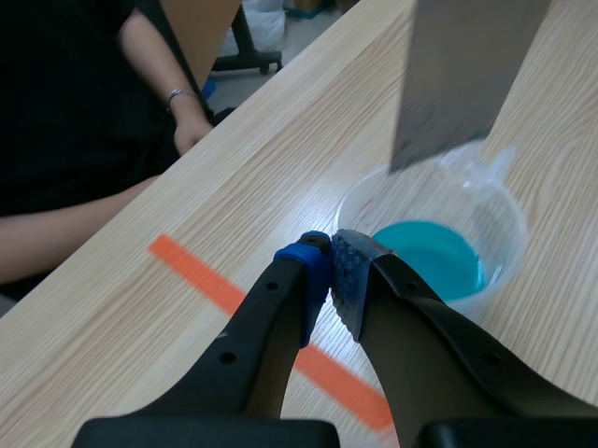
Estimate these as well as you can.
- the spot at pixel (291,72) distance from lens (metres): 0.45
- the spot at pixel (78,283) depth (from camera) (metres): 0.32
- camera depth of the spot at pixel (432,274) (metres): 0.24
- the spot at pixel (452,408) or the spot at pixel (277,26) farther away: spot at pixel (277,26)
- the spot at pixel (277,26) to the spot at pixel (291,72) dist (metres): 1.71
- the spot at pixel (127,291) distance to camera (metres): 0.31
